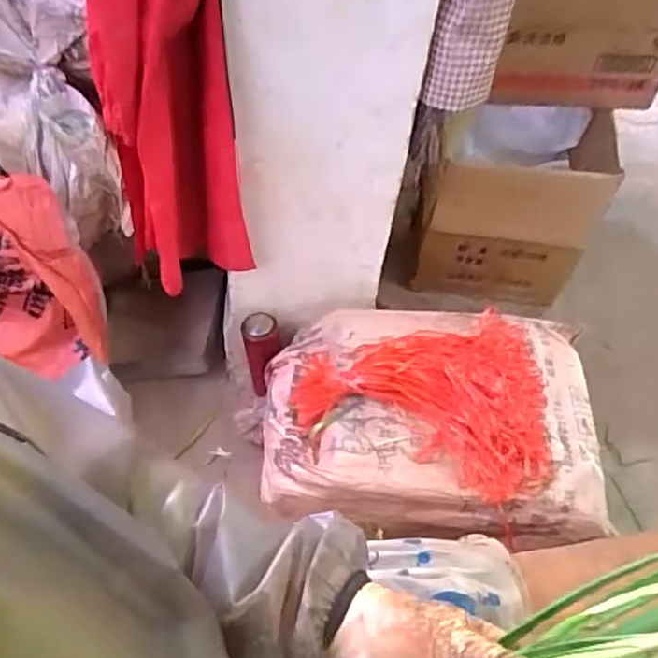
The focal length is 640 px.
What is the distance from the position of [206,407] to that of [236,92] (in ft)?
2.030

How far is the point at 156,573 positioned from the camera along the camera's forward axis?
0.290 meters

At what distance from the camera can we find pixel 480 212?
128.7 cm

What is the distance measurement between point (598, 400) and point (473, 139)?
669 mm

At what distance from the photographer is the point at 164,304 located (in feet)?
4.545

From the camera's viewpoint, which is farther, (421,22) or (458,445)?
(458,445)

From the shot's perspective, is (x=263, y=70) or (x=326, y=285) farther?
(x=326, y=285)

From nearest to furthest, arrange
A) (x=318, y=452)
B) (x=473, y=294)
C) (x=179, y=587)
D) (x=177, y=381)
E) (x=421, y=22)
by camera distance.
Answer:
(x=179, y=587) < (x=421, y=22) < (x=318, y=452) < (x=177, y=381) < (x=473, y=294)

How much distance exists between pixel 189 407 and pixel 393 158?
63.4 cm

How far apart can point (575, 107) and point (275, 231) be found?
31.21 inches

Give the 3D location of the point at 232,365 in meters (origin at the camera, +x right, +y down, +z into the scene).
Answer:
(-0.195, 0.075, 1.252)

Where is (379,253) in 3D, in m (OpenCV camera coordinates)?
(0.077, -0.118, 1.057)

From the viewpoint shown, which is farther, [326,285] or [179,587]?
[326,285]

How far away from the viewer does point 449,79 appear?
87.0cm

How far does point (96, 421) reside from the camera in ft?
1.061

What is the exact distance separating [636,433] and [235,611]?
1.133 meters

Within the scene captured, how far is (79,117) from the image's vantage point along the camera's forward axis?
94.7 centimetres

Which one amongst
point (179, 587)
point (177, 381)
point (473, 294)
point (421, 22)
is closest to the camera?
point (179, 587)

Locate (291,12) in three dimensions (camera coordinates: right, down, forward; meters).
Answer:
(-0.051, -0.387, 0.821)

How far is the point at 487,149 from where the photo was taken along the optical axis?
1.588 meters

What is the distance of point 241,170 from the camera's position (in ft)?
3.147

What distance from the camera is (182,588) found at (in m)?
0.302

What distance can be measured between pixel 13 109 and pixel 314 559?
923mm
